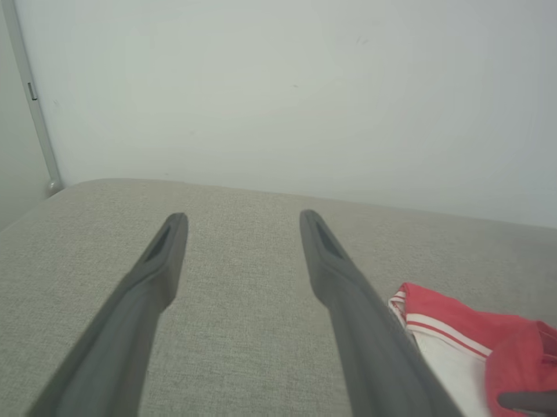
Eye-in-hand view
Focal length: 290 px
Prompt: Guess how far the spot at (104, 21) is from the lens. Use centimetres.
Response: 50.0 cm, roughly.

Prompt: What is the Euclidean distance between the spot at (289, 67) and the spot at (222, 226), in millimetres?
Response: Best guess: 356 mm.

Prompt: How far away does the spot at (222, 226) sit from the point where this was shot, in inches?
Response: It's about 14.9 in away.

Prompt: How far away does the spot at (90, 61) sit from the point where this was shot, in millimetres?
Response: The camera is 539 mm from the spot at (90, 61).

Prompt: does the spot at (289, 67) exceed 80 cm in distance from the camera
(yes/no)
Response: No

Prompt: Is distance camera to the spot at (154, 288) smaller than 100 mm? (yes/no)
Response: Yes

